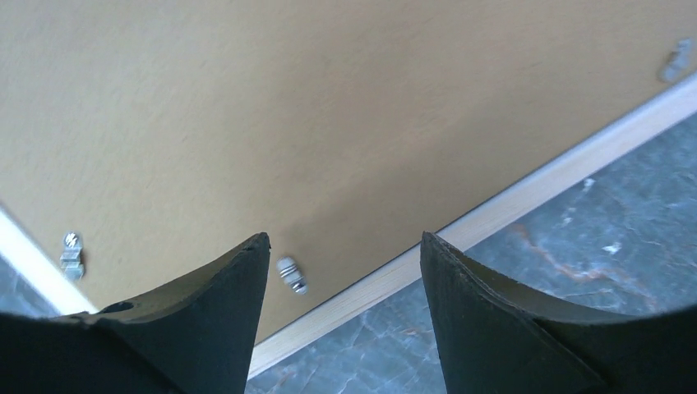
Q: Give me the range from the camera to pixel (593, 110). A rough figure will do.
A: Roughly 19 cm
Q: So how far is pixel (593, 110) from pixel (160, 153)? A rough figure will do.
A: Roughly 22 cm
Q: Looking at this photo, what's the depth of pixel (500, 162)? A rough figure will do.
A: Roughly 19 cm
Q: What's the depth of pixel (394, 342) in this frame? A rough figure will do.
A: Roughly 22 cm
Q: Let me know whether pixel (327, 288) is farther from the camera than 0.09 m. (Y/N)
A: Y
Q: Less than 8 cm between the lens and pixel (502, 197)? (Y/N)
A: N
